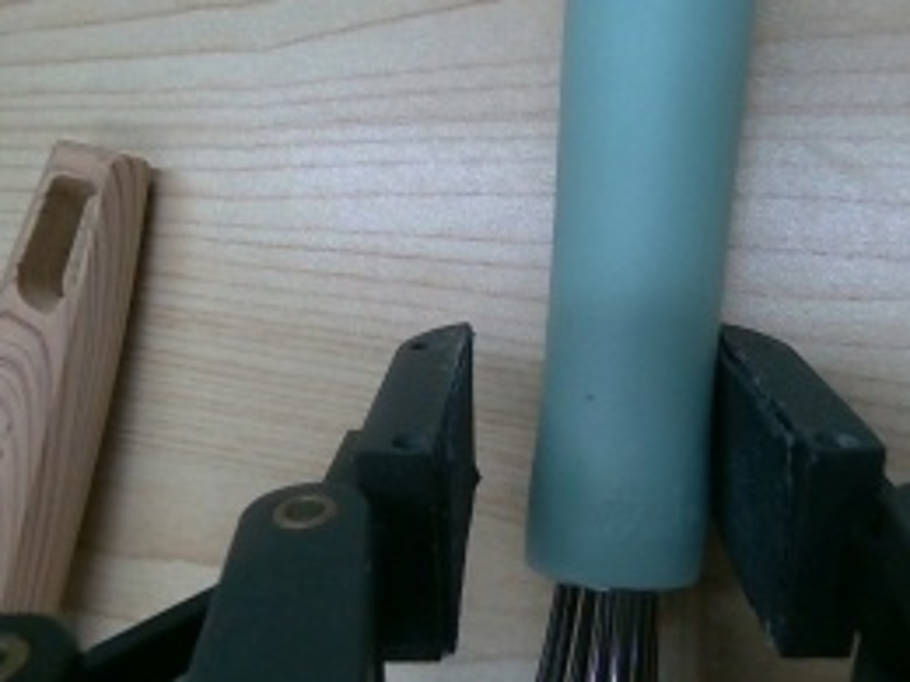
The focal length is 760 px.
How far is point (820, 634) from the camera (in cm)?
7.5
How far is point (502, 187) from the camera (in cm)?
12.0
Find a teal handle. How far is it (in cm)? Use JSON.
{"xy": [645, 260], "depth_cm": 8.3}
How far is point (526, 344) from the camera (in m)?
0.119
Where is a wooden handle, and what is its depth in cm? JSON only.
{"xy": [29, 400], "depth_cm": 12.2}
